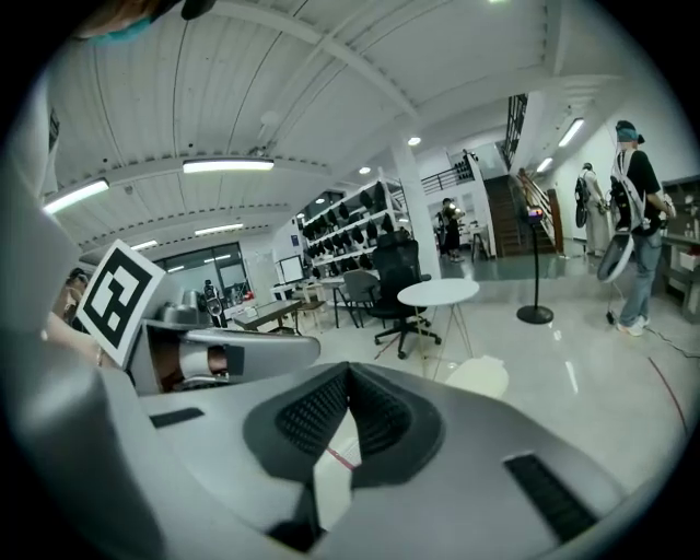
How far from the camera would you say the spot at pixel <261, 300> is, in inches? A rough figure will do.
I'd estimate 188 in.
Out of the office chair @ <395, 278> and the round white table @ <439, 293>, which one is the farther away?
The office chair, it's more distant.
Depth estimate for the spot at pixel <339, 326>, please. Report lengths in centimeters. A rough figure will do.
I'd say 240 cm.
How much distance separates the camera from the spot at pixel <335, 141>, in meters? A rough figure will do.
It's roughly 2.18 m from the lens.
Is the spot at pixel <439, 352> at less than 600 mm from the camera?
No.
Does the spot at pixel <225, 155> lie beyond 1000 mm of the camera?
Yes.
